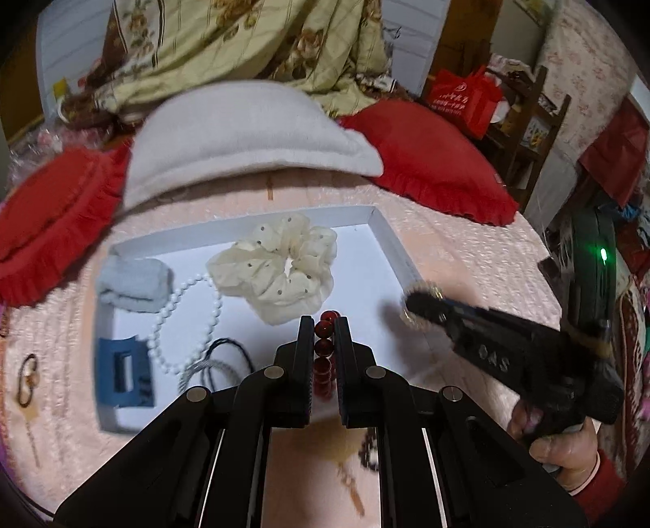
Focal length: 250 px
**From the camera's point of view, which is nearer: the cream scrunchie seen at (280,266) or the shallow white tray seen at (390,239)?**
Going with the cream scrunchie.

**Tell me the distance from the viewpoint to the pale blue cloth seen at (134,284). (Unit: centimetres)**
I'd estimate 18.5 cm.

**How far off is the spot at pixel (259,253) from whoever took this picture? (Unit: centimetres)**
Roughly 23.0 cm.

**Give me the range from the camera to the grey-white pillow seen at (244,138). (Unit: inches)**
11.0 in or so.

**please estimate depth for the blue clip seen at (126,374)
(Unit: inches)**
About 6.5 in.

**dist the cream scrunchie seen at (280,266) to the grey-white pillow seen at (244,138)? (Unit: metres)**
About 0.180 m apart.

